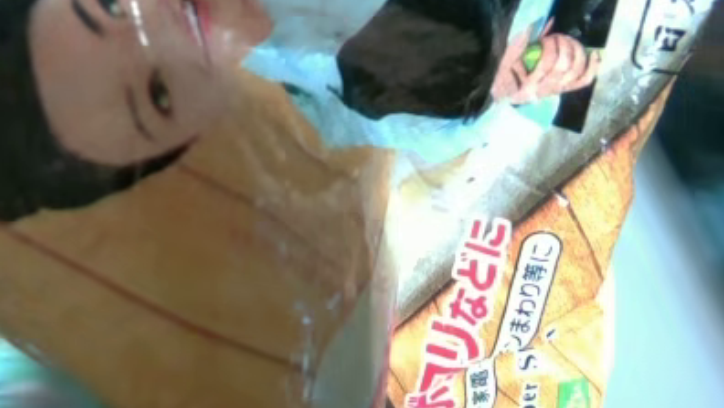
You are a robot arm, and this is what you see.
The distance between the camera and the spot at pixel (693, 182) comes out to 546 mm.
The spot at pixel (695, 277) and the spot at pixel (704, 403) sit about 106 mm from each other.
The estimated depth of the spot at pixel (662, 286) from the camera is 536 mm.
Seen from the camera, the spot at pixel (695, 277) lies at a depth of 537 mm.
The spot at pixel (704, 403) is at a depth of 533 mm.
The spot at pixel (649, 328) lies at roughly 545 mm from the camera.
